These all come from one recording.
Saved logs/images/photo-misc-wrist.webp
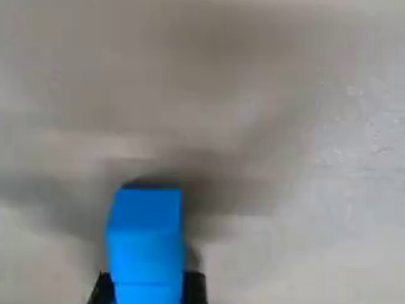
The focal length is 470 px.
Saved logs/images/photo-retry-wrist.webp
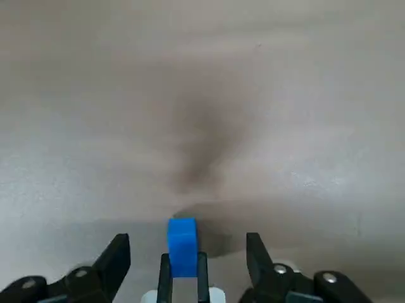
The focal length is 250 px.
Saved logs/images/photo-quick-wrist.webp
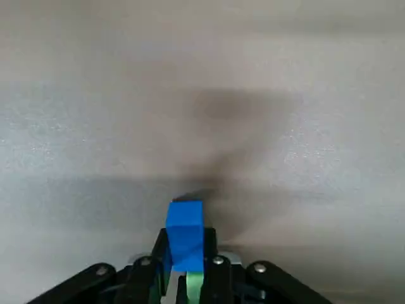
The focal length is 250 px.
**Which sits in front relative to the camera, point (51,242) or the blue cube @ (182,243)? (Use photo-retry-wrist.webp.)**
the blue cube @ (182,243)

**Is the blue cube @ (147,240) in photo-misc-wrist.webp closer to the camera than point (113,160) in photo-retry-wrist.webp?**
yes

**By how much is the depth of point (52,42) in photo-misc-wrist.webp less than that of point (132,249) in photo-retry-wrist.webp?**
7.3 cm

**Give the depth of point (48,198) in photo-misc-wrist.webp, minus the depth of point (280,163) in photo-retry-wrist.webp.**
-2.5 cm

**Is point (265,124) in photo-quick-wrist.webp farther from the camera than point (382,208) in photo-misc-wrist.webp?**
no

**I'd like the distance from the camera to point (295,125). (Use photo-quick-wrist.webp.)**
approximately 12.0 cm

